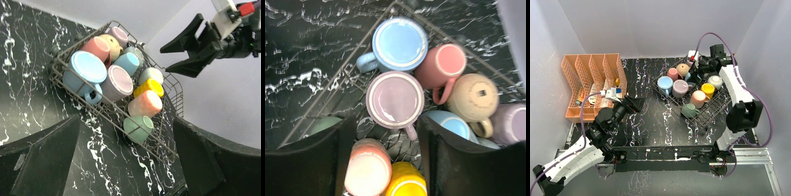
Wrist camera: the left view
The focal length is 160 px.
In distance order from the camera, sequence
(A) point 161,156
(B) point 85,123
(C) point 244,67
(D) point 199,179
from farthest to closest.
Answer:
(C) point 244,67
(A) point 161,156
(B) point 85,123
(D) point 199,179

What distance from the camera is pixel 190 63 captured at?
1.182 feet

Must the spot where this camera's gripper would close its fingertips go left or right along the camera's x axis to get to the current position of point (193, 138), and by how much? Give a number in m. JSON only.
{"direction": "right", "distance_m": 0.044}

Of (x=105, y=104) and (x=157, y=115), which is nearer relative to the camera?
(x=105, y=104)

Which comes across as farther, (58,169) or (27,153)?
(58,169)

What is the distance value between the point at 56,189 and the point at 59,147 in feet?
0.085

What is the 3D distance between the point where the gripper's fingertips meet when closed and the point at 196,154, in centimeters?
6.9

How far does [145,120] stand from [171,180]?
236 millimetres

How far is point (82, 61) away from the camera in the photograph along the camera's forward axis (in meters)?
0.407

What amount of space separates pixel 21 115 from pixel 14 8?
1.170 feet

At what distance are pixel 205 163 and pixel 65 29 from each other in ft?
2.089

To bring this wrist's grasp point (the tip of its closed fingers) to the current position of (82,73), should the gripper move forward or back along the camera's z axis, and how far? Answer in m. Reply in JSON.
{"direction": "forward", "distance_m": 0.236}

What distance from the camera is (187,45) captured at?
0.417 meters

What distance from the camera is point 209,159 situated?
8.1 cm

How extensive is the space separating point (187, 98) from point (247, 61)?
11.36 inches

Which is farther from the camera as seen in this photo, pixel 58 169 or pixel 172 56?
pixel 172 56

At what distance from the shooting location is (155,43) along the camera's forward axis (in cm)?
95.5

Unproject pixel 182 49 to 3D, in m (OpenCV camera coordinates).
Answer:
(0.145, -0.131, 0.425)

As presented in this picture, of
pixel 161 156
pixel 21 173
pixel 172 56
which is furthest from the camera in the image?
pixel 172 56

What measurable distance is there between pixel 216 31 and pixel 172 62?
0.537 m

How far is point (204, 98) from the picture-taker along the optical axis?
0.750 metres

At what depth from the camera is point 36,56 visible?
0.442 metres

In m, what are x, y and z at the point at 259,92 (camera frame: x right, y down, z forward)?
(0.511, -0.026, 0.611)

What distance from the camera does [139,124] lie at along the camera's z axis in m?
0.458

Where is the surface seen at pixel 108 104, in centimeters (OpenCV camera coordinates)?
(-6.2, 1.8, 51.8)

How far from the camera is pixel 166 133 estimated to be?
2.138ft

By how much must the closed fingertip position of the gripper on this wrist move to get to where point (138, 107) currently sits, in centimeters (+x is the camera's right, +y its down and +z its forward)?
(3.8, 1.0, 36.8)
